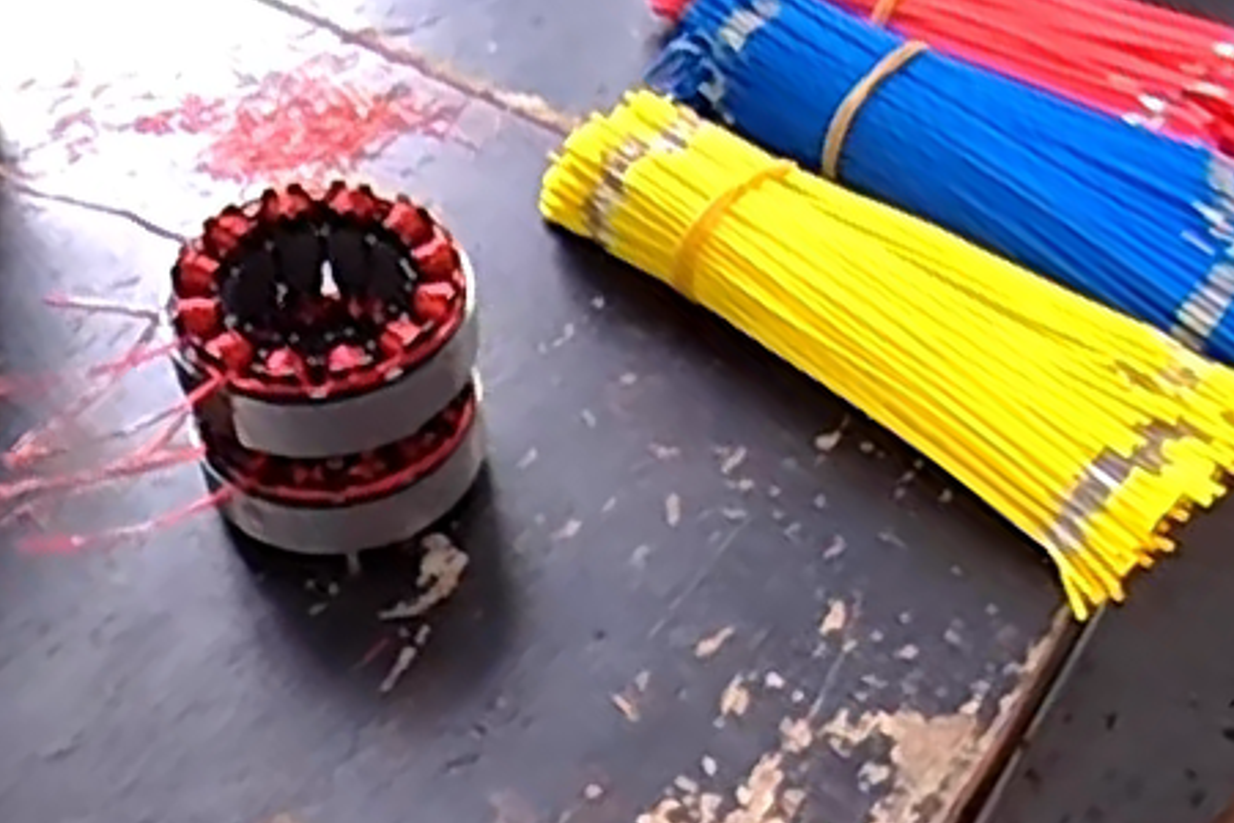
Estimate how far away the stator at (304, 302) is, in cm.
45.8
